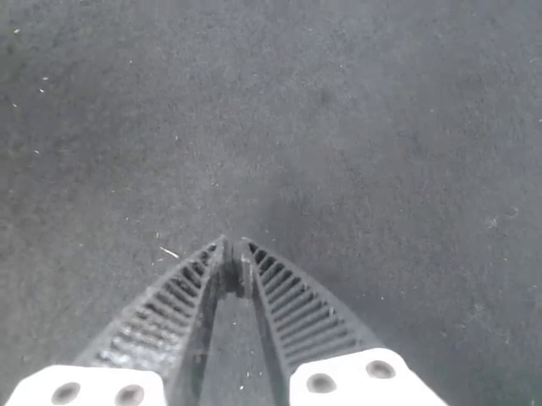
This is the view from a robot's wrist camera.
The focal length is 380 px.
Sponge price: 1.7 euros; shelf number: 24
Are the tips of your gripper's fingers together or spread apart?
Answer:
Together, or nearly so
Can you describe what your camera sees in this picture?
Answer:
Two ridged, dark gripper fingers with white mounts reach over a plain dark grey surface dotted with small pale specks.
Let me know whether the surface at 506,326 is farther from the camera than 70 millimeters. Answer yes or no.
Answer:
Yes
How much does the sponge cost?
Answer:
1.7 euros
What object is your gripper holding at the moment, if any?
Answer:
I'm not holding any object that I can see.
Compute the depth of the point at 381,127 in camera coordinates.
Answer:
168 millimeters
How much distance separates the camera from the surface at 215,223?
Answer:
161 millimeters
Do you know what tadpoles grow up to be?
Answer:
Tadpoles grow into frogs or toads.
